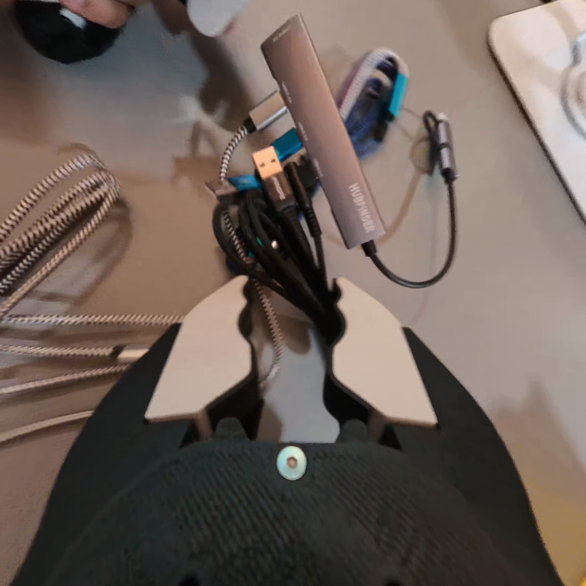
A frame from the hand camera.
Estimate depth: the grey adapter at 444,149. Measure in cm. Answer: 18.4 centimeters
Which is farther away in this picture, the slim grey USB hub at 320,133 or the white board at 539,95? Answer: the white board
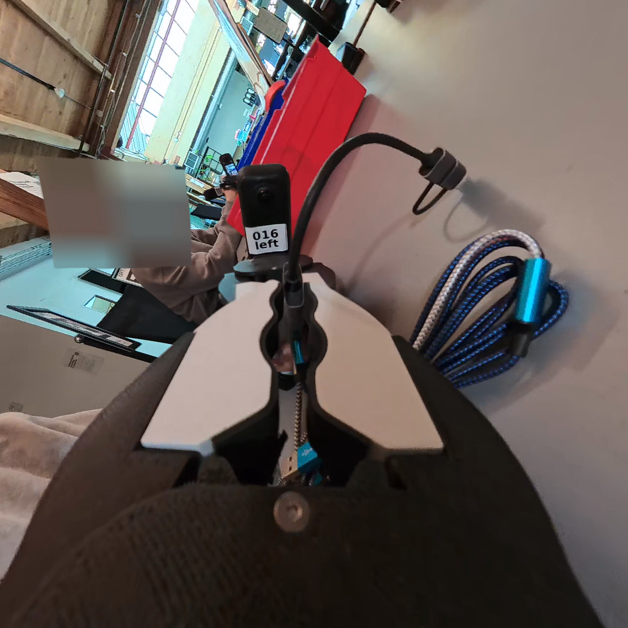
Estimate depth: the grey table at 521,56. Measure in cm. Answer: 20.8 centimeters
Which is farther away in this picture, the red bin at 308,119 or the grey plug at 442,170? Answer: the red bin
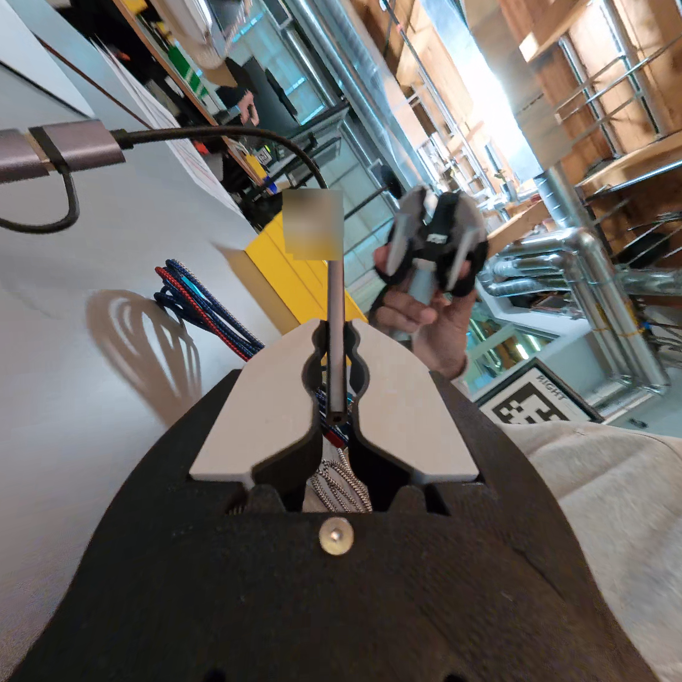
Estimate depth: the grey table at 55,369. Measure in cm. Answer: 11.4 centimeters
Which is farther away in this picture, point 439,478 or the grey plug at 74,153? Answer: the grey plug at 74,153
